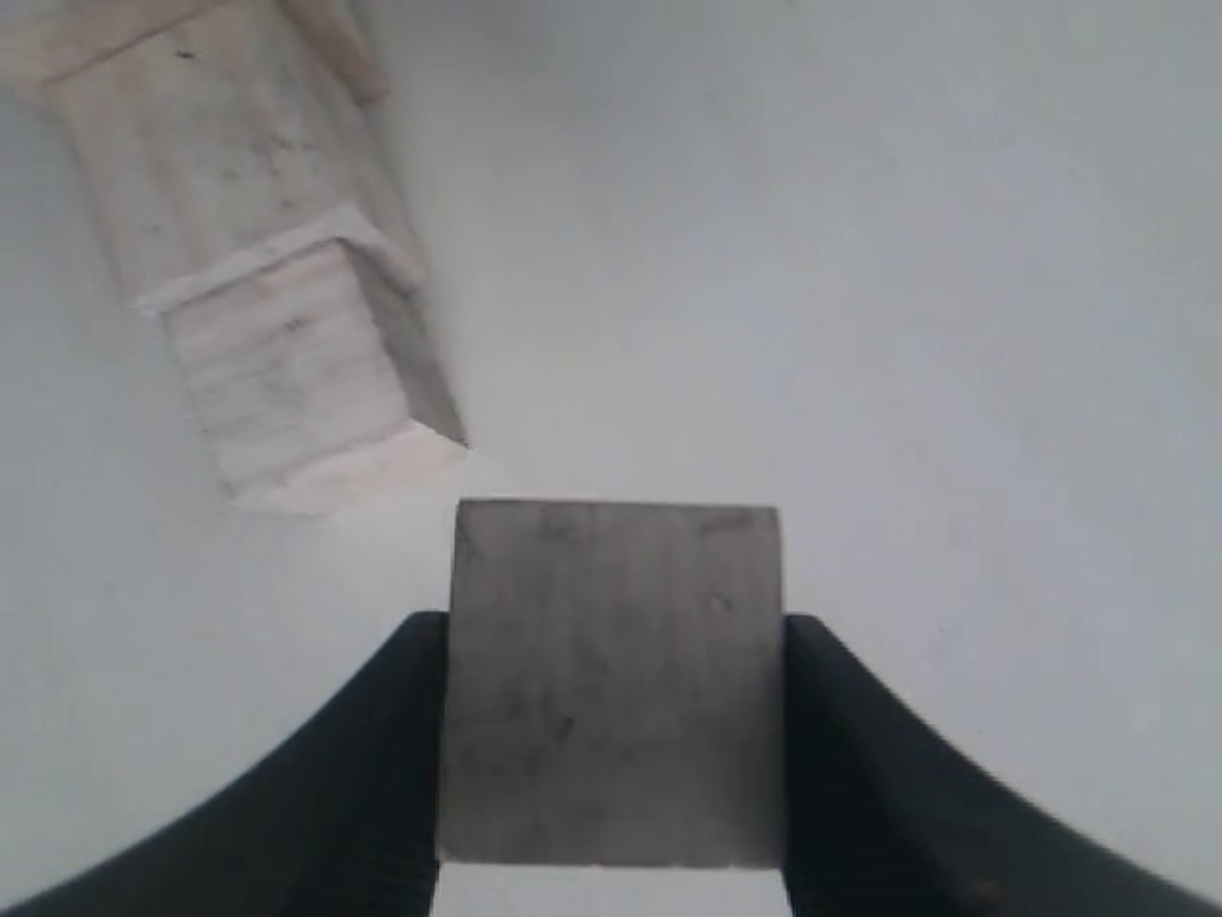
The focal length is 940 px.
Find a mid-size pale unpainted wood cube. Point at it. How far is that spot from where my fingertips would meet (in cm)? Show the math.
Where the fingertips would meet: pixel (603, 670), depth ~ 12.0 cm
Mid-size pale unpainted wood cube: pixel (316, 386), depth ~ 22.2 cm
Ahead = object depth - fingertip depth = 22.2 - 12.0 = 10.2 cm
Right of the fingertips ~ -6.8 cm
Down from the fingertips ~ -4.0 cm
Distance = sqrt(ahead**2 + right**2 + down**2) = sqrt(10.2**2 + (-6.8)**2 + (-4.0)**2) = 12.9 cm
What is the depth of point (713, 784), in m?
0.079
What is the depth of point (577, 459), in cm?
26.1
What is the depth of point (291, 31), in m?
0.235
